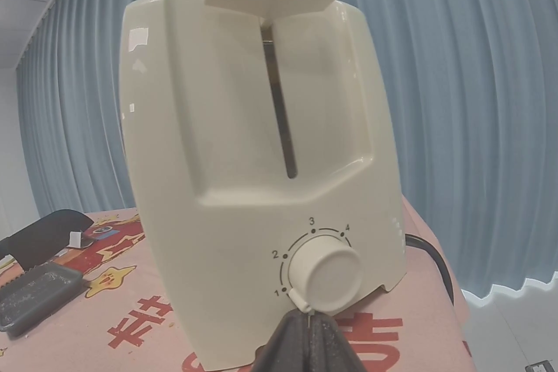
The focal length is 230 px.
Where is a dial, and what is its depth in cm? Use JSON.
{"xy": [325, 276], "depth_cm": 8.2}
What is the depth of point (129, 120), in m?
0.059
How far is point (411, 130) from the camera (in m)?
0.791
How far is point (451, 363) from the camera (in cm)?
7.2
